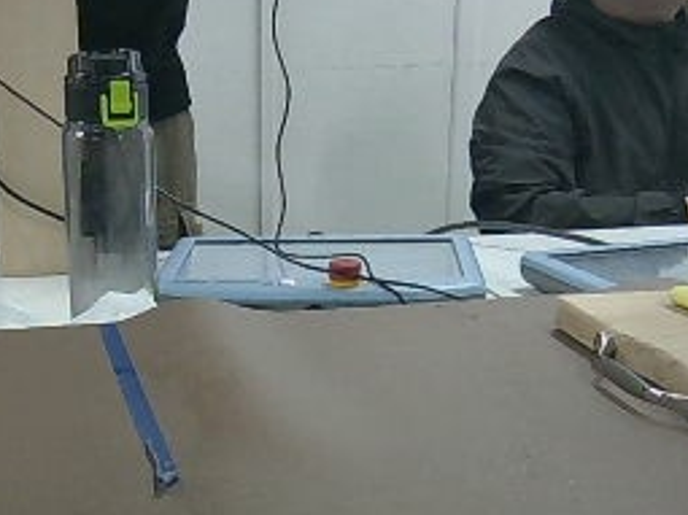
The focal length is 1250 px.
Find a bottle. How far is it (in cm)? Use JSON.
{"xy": [111, 160], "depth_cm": 91.0}
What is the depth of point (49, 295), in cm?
122.0
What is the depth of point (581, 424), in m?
0.535
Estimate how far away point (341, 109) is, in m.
2.637
